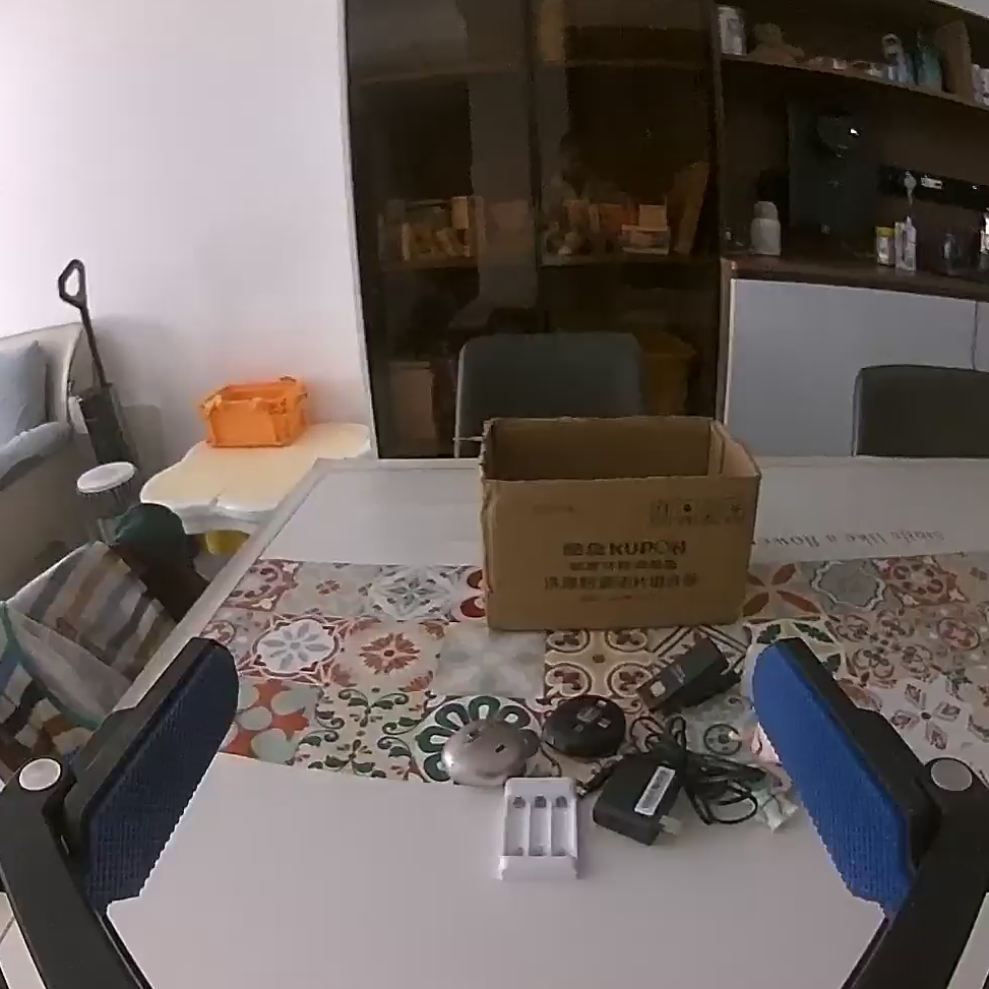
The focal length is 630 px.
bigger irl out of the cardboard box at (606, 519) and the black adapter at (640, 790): the cardboard box
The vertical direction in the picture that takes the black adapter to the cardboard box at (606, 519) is up.
